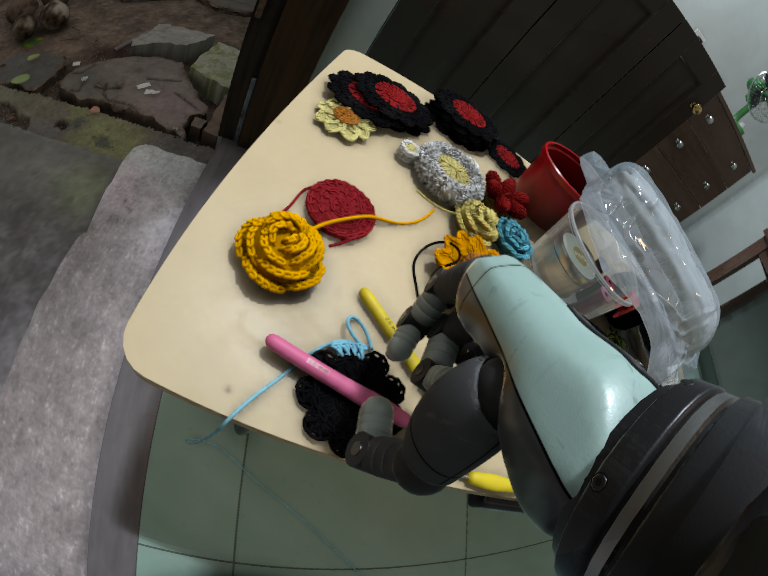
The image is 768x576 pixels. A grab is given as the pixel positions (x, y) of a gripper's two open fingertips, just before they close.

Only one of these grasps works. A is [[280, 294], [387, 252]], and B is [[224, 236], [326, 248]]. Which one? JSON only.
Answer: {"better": "B", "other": "finger_hits_object"}

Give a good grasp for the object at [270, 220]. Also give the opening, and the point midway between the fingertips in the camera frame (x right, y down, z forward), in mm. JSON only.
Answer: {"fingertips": [[220, 229], [337, 284]], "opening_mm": 81, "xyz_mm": [-64, -19, 217]}

